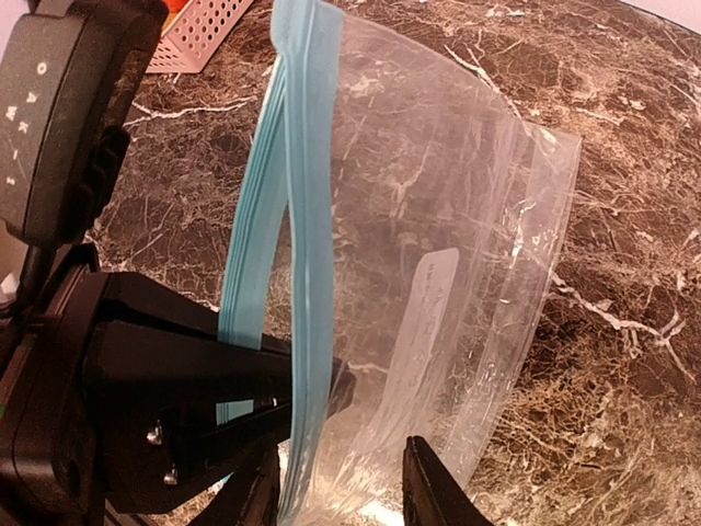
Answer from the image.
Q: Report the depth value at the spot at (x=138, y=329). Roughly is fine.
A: 3 inches
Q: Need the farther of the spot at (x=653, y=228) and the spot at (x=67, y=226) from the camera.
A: the spot at (x=653, y=228)
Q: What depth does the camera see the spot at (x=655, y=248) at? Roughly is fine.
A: 9 inches
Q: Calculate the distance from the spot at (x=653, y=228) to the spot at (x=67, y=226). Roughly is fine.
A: 13 inches
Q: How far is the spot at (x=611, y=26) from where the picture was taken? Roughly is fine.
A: 11 inches
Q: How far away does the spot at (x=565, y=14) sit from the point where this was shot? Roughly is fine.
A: 11 inches
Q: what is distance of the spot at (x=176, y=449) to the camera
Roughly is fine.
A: 4 inches
